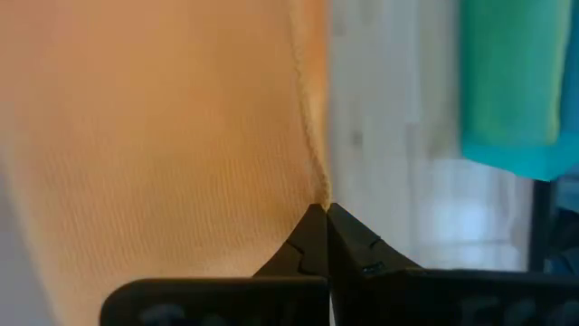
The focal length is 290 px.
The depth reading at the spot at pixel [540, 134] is 24.7cm.
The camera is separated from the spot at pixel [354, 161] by 21.9cm.
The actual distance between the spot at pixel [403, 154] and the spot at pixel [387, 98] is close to 5.2cm.
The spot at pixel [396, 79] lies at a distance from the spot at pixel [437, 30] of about 6.4cm.
